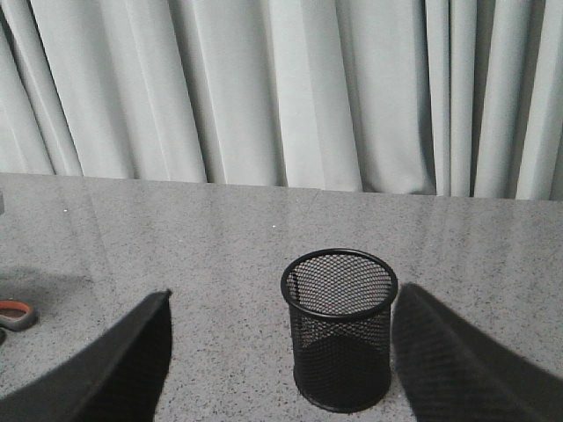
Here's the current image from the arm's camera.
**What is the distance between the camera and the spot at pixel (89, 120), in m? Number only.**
0.802

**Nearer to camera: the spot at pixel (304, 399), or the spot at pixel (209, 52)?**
spot at pixel (304, 399)

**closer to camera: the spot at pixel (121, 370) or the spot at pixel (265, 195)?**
spot at pixel (121, 370)

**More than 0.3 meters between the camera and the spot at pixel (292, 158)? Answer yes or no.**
yes

